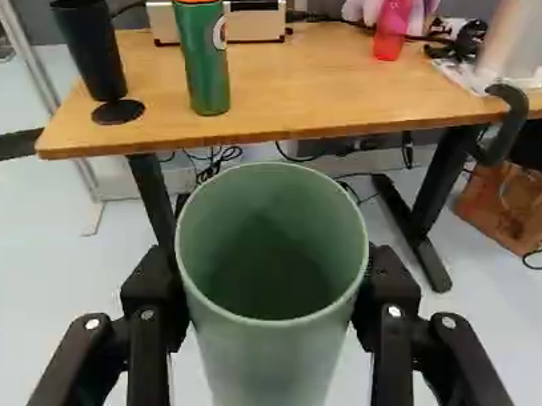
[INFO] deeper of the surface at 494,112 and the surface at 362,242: surface at 494,112
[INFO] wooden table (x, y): 301,96
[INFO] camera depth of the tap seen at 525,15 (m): Not in view
